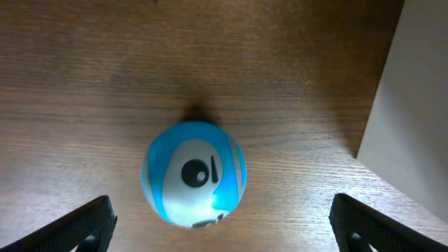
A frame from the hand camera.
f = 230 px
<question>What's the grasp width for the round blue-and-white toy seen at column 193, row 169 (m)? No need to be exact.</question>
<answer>0.05 metres</answer>
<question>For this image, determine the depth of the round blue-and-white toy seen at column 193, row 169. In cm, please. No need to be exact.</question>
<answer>11 centimetres</answer>
